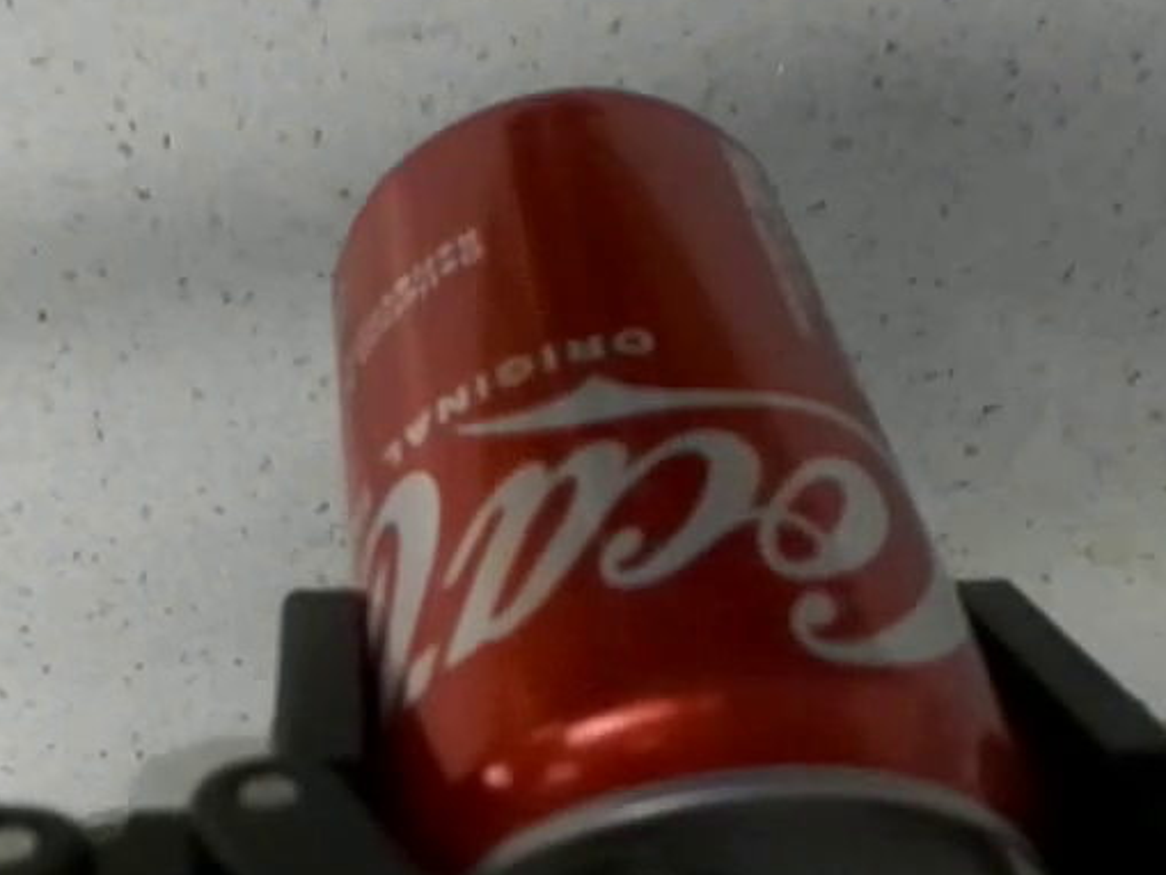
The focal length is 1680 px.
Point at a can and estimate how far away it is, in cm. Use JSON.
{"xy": [702, 752], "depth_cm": 12.3}
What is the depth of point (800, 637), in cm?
12.9
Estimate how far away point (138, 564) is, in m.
0.373
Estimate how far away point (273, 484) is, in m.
0.365
